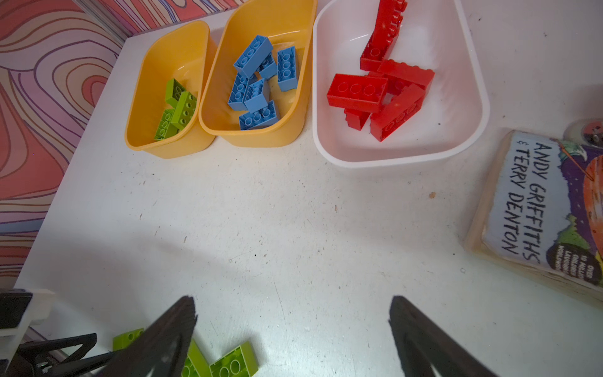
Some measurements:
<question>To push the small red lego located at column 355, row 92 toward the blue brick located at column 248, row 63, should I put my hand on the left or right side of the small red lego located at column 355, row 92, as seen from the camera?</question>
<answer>Right.</answer>
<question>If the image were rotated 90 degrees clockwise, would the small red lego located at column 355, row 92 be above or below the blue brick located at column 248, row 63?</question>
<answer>Below.</answer>
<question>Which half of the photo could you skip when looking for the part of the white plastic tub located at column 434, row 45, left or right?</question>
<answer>Left.</answer>
